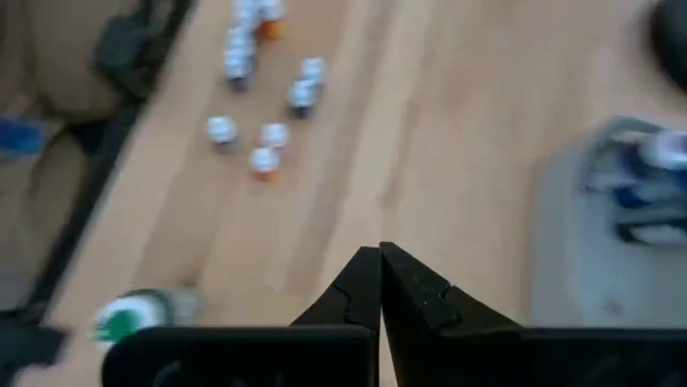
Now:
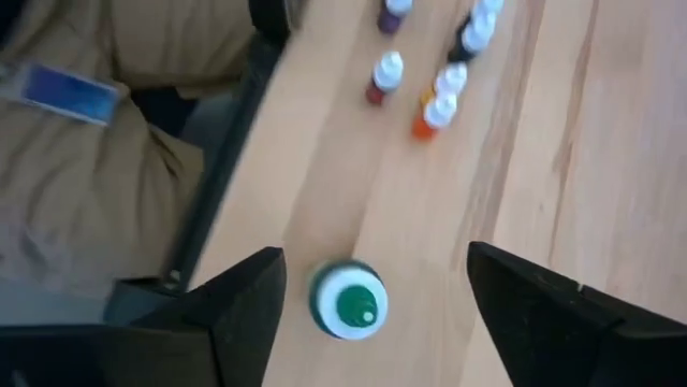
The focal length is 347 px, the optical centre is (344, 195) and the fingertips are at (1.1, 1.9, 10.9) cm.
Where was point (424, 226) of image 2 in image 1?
[262, 257]
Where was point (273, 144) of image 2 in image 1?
[131, 193]
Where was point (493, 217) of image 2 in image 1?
[323, 248]
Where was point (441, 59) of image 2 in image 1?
[285, 111]
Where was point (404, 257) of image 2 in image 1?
[242, 285]
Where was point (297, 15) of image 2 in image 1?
[152, 81]
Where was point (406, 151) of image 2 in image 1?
[252, 189]
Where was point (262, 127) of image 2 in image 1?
[124, 178]
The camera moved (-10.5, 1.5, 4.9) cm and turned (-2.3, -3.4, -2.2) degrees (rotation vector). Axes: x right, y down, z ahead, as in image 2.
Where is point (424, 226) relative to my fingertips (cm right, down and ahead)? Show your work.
Same point in image 1: (262, 257)
Lens distortion: small
Without the rotation = (262, 257) rotated by (2.3, 3.4, 2.2) degrees = (282, 239)
Disparity in x = 282 − 424 = -142 px
Pixels from centre = 282 − 344 = -62 px
Depth = (focal length × move right − pixels from centre × move ahead) / disparity = (347 × (-10.5) − (-62) × 4.9) / (-142) = (-3643.5 − (-303.8)) / (-142) = -3339.7 / (-142) = 23.5 cm
Right of the camera = (x − centre x) × depth / focal length = (424 − 344) × 23.5 / 347 = 5.4 cm
Down from the camera = (y − centre y) × depth / focal length = (226 − 195) × 23.5 / 347 = 2.1 cm
From the fingertips = (right, down, depth) − fingertips = (5.4, 2.1, 23.5) − (1.1, 1.9, 10.9) = (4.3, 0.2, 12.6) cm
Between the fingers? no
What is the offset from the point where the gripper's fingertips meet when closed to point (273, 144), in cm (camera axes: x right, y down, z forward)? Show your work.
Same point in image 1: (131, 193)
Lens distortion: small
Without the rotation = (131, 193) rotated by (2.3, 3.4, 2.2) degrees = (159, 172)
Disparity in x = 159 − 273 = -114 px
Pixels from centre = 159 − 344 = -185 px
Depth = (focal length × move right − pixels from centre × move ahead) / disparity = (347 × (-10.5) − (-185) × 4.9) / (-114) = (-3643.5 − (-906.5)) / (-114) = -2737 / (-114) = 24.0 cm
Right of the camera = (x − centre x) × depth / focal length = (273 − 344) × 24.0 / 347 = -4.9 cm
Down from the camera = (y − centre y) × depth / focal length = (144 − 195) × 24.0 / 347 = -3.5 cm
From the fingertips = (right, down, depth) − fingertips = (-4.9, -3.5, 24.0) − (1.1, 1.9, 10.9) = (-6.0, -5.4, 13.1) cm
Between the fingers? no
